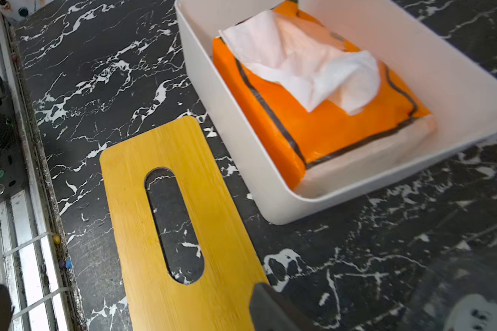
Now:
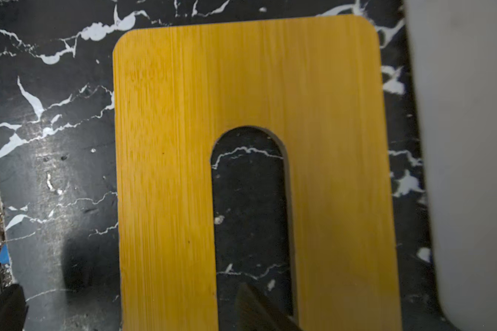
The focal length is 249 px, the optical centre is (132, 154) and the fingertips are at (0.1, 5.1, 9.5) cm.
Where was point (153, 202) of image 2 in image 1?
[125, 211]
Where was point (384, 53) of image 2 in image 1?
[203, 124]
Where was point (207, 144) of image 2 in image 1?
[141, 180]
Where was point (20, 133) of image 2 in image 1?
[69, 201]
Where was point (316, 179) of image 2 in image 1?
[189, 179]
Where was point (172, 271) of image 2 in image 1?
[138, 237]
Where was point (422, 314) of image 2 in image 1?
[259, 224]
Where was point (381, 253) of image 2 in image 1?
[226, 201]
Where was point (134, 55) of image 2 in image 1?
[108, 157]
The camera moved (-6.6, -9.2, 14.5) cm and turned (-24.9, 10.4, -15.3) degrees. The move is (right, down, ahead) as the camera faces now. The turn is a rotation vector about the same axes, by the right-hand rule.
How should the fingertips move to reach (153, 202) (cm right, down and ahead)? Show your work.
Match in image 1: (125, 211)
Lens distortion: small
With the camera's turn undone = (125, 211) rotated by (24.9, -10.4, 15.3) degrees = (78, 92)
Disparity in y = 92 - 202 = -110 px
Pixels from centre = 92 - 154 = -62 px
Depth = (focal length × move down - pixels from centre × move ahead) / disparity = (249 × (-9.2) - (-62) × 14.5) / (-110) = (-2290.8 - (-899)) / (-110) = -1391.8 / (-110) = 12.7 cm
Right of the camera = (x - centre x) × depth / focal length = (153 - 132) × 12.7 / 249 = 1.1 cm
Down from the camera = (y - centre y) × depth / focal length = (202 - 154) × 12.7 / 249 = 2.4 cm
Offset = (right, down, depth) - fingertips = (1.1, 2.4, 12.7) - (0.1, 5.1, 9.5) = (1.0, -2.7, 3.2) cm
Is that point where the fingertips would close? no
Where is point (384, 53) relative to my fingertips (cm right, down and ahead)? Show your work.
Match in image 1: (203, 124)
Lens distortion: small
With the camera's turn undone = (203, 124) rotated by (24.9, -10.4, 15.3) degrees = (184, 22)
Disparity in x = 184 - 384 = -200 px
Pixels from centre = 184 - 132 = 52 px
Depth = (focal length × move right - pixels from centre × move ahead) / disparity = (249 × (-6.6) - 52 × 14.5) / (-200) = (-1643.4 - 754) / (-200) = -2397.4 / (-200) = 12.0 cm
Right of the camera ≈ 12.2 cm
Down from the camera ≈ -4.5 cm
Offset = (right, down, depth) - fingertips = (12.2, -4.5, 12.0) - (0.1, 5.1, 9.5) = (12.1, -9.6, 2.5) cm
Is that point where the fingertips would close? no
